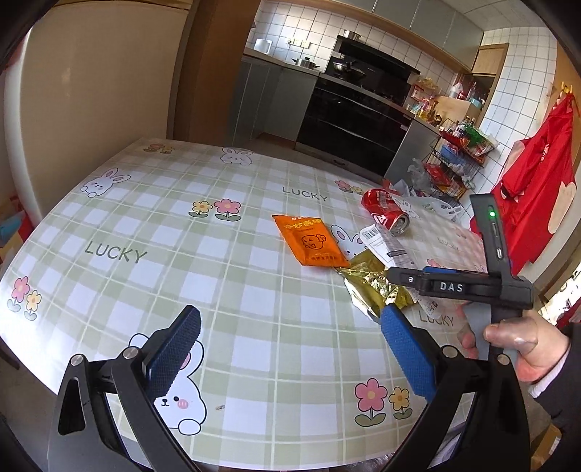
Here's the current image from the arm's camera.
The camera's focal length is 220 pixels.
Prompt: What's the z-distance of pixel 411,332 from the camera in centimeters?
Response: It's 8.0 cm away.

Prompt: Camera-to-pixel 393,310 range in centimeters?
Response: Depth: 9.8 cm.

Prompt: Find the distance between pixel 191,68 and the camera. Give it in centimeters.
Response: Depth: 48.6 cm.

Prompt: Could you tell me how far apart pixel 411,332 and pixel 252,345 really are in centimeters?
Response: Roughly 15.8 cm.

